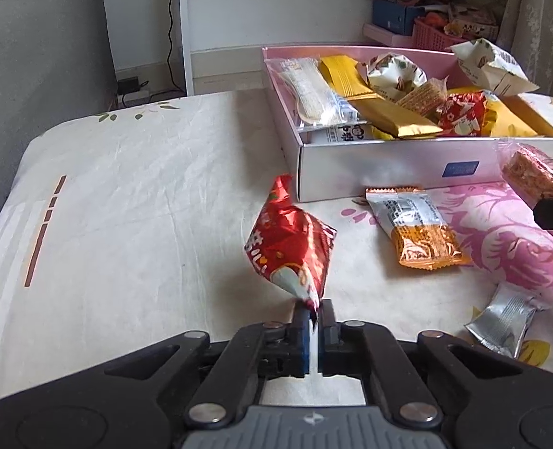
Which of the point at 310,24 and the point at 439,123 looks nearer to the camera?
the point at 439,123

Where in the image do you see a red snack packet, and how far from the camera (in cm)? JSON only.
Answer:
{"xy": [288, 244], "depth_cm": 14.4}

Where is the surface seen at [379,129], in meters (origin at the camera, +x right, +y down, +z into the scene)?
(0.070, -0.066, 0.235)

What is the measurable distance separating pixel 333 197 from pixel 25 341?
8.75 inches

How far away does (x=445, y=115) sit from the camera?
25.5 centimetres

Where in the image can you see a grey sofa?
[17,42]

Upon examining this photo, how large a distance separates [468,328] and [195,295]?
15.0cm

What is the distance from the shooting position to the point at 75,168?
0.884 ft

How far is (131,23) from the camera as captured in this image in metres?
0.899

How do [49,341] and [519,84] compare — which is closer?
[49,341]

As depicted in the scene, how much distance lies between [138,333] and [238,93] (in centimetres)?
26.8

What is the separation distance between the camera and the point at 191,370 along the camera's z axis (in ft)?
0.267

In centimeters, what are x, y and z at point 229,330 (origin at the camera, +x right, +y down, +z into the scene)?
(-2.5, 5.4, 17.7)

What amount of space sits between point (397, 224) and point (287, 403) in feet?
0.409

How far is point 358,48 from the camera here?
354 millimetres

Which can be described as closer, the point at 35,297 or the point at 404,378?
the point at 404,378

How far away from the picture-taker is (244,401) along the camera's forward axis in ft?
0.220

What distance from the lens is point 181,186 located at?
25.3cm

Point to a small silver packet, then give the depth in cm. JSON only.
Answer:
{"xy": [505, 323], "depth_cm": 15.8}

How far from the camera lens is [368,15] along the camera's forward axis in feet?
3.593
